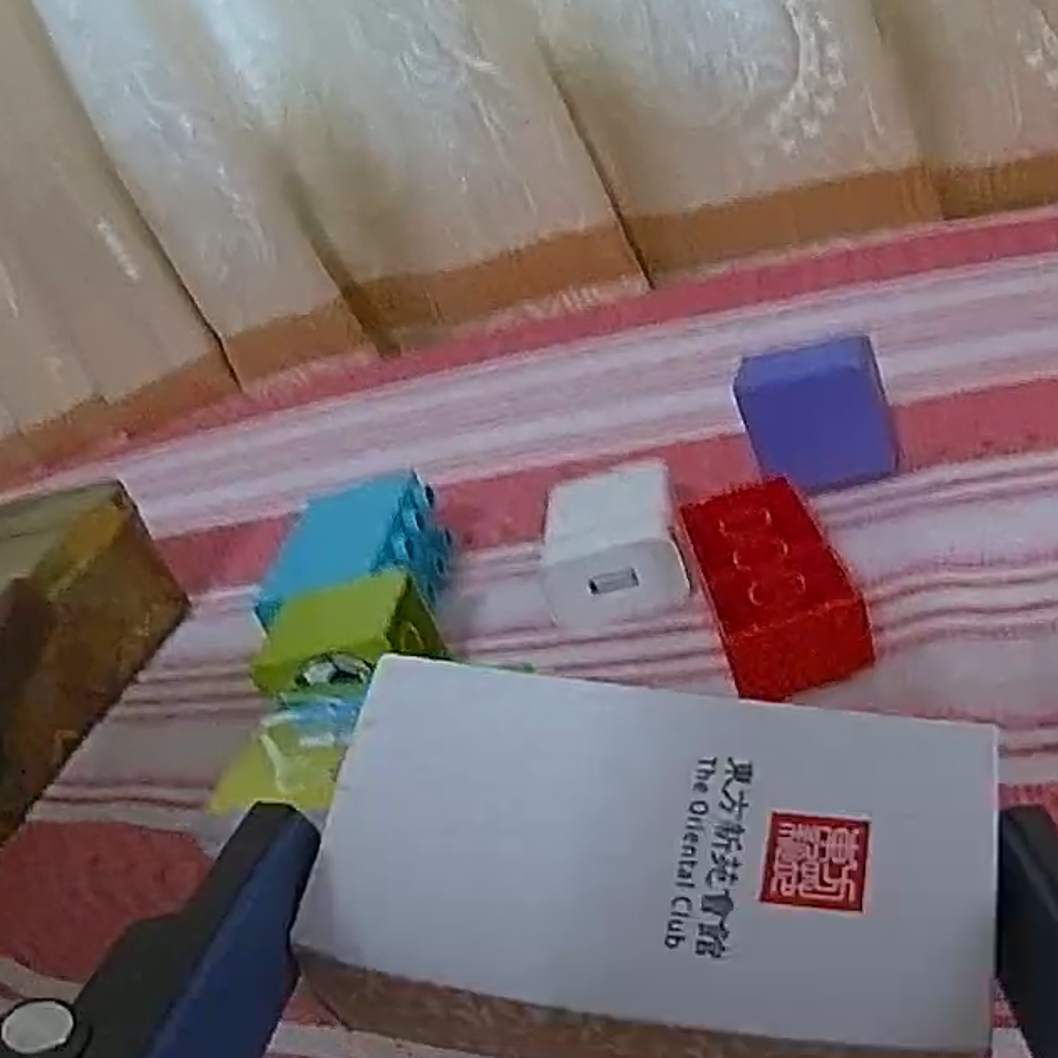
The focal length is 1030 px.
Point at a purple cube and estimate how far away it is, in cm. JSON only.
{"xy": [812, 407], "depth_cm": 28.3}
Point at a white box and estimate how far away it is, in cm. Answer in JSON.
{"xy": [533, 867], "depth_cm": 10.6}
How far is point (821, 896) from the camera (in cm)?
10.2
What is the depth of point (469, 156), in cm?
47.8
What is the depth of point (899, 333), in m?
0.38
